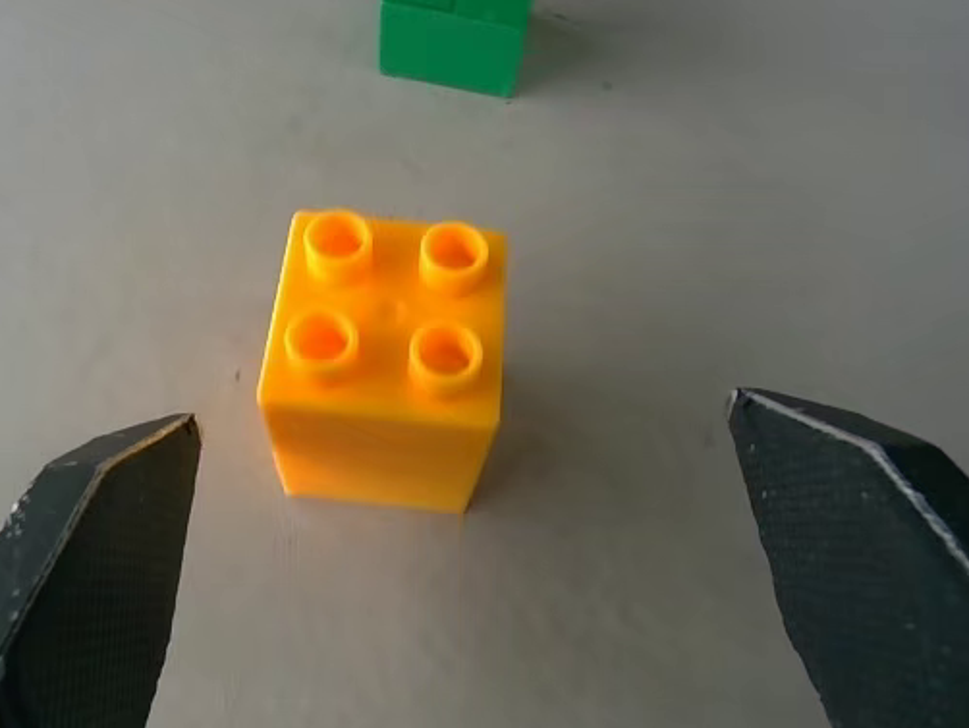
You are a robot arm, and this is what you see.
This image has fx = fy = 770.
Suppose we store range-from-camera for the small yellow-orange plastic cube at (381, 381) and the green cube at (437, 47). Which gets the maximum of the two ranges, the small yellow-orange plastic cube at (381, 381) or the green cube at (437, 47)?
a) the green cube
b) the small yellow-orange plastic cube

a

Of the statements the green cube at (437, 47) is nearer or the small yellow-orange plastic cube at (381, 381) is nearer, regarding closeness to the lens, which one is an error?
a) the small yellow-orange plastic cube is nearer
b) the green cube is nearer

b

